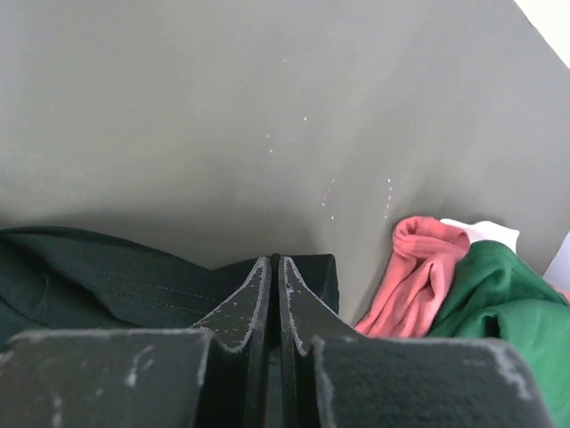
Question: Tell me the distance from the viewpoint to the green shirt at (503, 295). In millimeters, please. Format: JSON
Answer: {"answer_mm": 207}

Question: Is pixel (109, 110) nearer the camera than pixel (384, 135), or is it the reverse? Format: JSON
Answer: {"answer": "pixel (109, 110)"}

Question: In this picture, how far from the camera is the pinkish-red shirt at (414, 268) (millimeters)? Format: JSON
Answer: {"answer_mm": 244}

